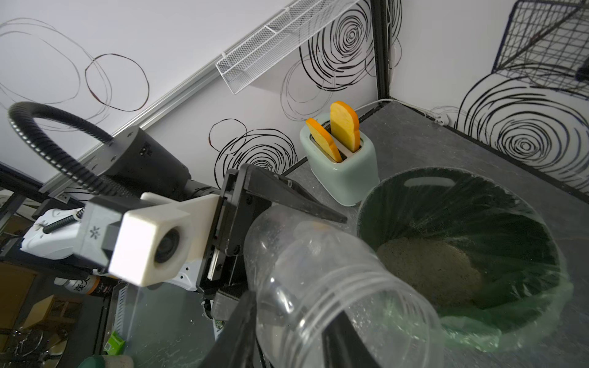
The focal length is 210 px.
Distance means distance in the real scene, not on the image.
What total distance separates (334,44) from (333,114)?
0.26 meters

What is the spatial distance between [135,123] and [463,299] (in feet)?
2.55

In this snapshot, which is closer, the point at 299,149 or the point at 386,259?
the point at 386,259

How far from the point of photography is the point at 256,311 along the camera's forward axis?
8.8cm

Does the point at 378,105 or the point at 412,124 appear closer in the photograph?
the point at 412,124

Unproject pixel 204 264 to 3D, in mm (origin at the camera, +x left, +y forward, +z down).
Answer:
(69, 169, 62)

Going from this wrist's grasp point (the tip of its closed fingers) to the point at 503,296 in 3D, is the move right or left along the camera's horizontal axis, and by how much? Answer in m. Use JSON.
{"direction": "right", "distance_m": 0.251}

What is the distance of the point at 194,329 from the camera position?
0.58m

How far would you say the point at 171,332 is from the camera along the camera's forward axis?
23.60 inches

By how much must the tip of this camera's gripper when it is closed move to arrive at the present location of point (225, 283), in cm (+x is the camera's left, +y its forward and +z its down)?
(5.4, 7.8, 2.8)

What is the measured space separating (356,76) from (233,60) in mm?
435

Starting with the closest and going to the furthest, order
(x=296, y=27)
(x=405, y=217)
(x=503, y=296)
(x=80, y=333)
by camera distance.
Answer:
(x=503, y=296), (x=405, y=217), (x=296, y=27), (x=80, y=333)

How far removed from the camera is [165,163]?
199 millimetres

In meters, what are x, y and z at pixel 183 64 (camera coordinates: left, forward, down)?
(0.258, 0.505, -0.272)

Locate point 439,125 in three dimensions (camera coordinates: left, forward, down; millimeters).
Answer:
(-454, 620, -162)

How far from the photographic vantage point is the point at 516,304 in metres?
0.21

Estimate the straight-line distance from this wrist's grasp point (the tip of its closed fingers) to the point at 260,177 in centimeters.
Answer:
9.0

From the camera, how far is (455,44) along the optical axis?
1.673 ft

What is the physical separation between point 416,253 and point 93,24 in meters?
0.78

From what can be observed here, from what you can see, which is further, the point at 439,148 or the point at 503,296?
the point at 439,148

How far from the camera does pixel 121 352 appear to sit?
629 millimetres

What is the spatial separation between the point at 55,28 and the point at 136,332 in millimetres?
762

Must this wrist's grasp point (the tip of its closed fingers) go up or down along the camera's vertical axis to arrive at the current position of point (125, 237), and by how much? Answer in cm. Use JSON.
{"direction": "up", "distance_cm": 2.6}

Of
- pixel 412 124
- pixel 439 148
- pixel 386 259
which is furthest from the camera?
pixel 412 124

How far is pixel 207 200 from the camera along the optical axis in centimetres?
16.2

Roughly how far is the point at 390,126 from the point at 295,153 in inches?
13.49

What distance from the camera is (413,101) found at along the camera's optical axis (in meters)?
0.71
